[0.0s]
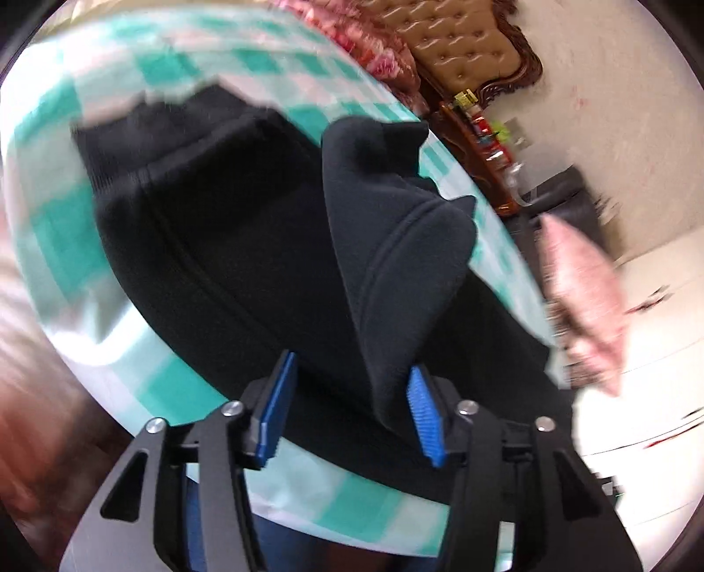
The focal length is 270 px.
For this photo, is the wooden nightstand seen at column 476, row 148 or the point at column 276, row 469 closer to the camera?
the point at column 276, row 469
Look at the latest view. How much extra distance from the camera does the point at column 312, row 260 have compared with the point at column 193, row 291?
about 3.9 centimetres
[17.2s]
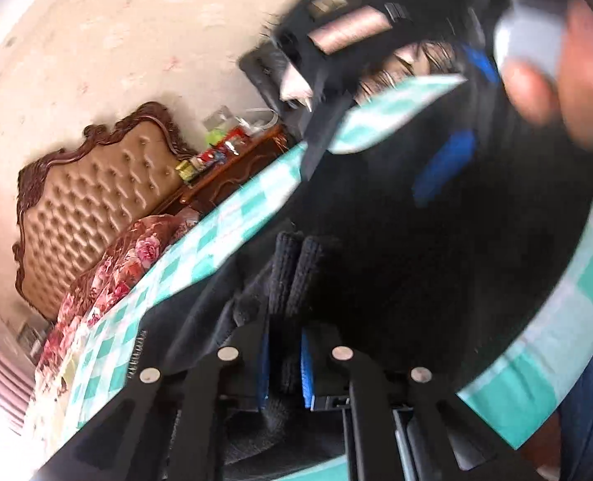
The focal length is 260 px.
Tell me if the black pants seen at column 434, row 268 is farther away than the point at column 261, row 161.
no
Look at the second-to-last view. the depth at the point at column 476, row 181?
about 98.2 centimetres
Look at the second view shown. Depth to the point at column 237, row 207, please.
about 49.6 centimetres
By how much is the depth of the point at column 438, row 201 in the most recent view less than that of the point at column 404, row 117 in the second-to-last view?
22.1 centimetres
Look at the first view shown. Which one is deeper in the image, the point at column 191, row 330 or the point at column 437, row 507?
the point at column 437, row 507
